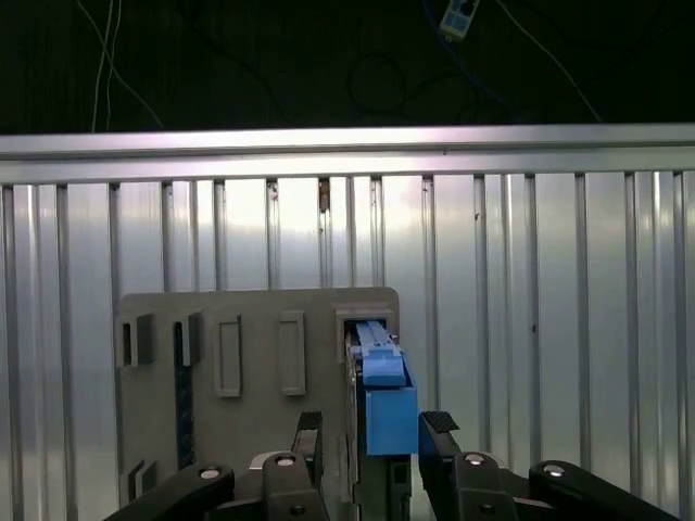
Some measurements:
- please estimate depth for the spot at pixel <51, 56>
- approx. 1.140 metres
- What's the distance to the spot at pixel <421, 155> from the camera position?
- approx. 0.331 metres
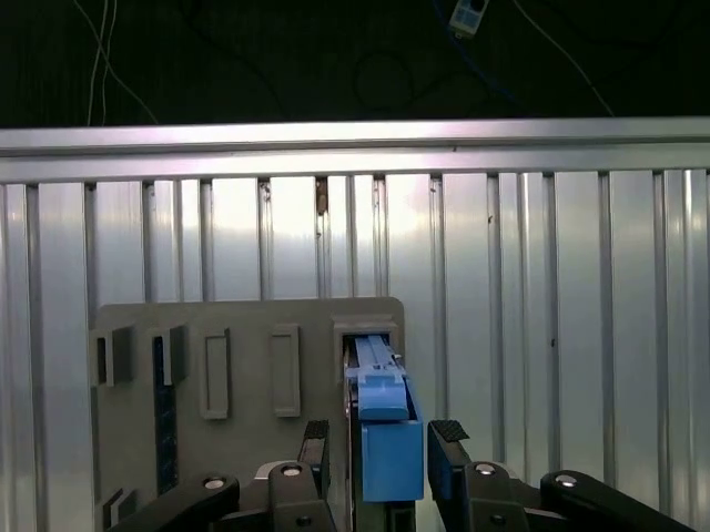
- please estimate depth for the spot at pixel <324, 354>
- approx. 0.295 metres
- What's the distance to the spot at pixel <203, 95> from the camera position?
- approx. 1.114 metres
